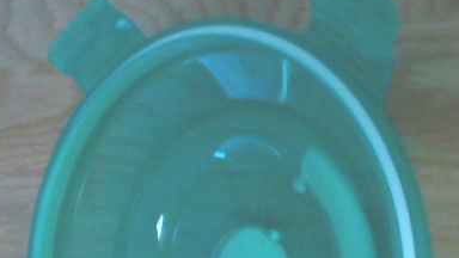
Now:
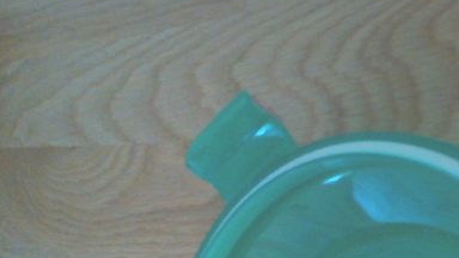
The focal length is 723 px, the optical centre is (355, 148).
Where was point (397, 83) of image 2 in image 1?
out of view
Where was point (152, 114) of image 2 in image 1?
[5, 39]
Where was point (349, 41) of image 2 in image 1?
out of view
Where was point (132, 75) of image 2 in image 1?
out of view
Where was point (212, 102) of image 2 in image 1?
[64, 24]
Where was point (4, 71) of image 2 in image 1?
out of view
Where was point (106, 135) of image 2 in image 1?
out of view
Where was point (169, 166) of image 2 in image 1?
[24, 85]
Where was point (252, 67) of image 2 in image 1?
out of view
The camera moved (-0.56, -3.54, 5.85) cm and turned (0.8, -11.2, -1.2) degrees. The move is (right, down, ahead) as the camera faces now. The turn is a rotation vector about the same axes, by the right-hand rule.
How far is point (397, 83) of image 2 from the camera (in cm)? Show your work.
Match in image 1: out of view, so can't triangulate
Depth by eye ≈ 22.9 cm
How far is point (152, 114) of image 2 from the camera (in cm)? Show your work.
Match in image 1: (5, 39)
Lens distortion: small
With the camera's turn undone = (5, 39) rotated by (-0.8, 11.2, 1.2) degrees = (169, 51)
Parallax in y = 51 − 114 = -63 px
Pixels from centre = 51 − 148 = -97 px
Depth = (focal length × move down − pixels from centre × move ahead) / parallax = (723 × (-3.54) − (-97) × 5.85) / (-63) = (-2559.42 − (-567.45)) / (-63) = -1991.97 / (-63) = 31.6 cm
